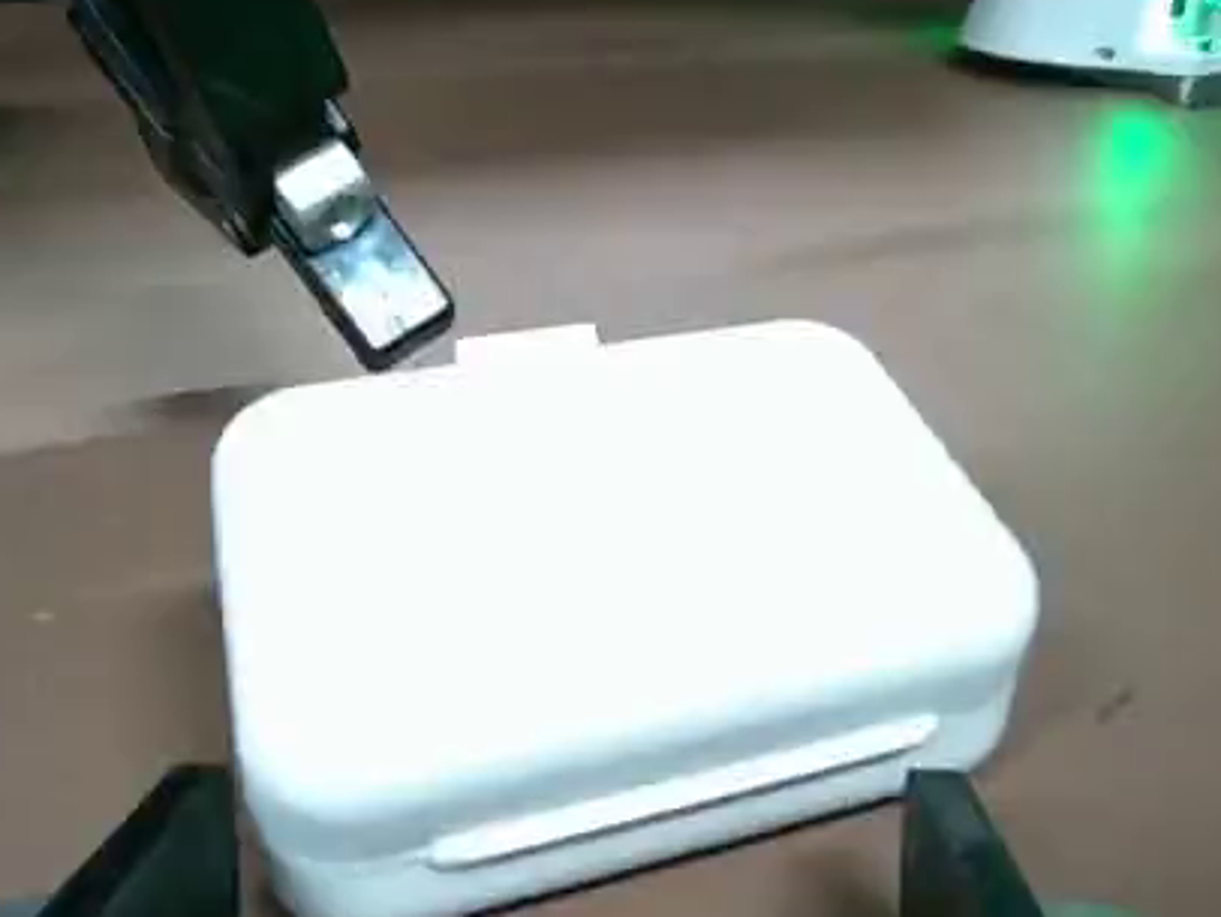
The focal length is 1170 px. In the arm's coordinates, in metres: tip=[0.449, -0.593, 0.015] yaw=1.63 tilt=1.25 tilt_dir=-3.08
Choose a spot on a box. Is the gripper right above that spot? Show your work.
Box: pixel (618, 584)
Going straight down, the gripper lands at: (575, 782)
Offset right in the image: about 0.006 m
Offset up in the image: about 0.008 m
Image right, in the arm's axes = (cos(yaw), sin(yaw)) = (cos(1.63), sin(1.63)) = (-0.059, 0.998)
Image up, in the arm's axes = (-sin(yaw), cos(yaw)) = (-0.998, -0.059)
Move = offset right * image right + offset up * image up = 0.006 * (-0.059, 0.998) + 0.008 * (-0.998, -0.059) = (-0.008, 0.006) m
Goal = tip + move = (0.449, -0.593) + (-0.008, 0.006) = (0.441, -0.587) m
Length of the move = sqrt((-0.008)^2 + 0.006^2) = 0.010 m
Lined up (within 0.02 m)? 0.010 < 0.02, so yes
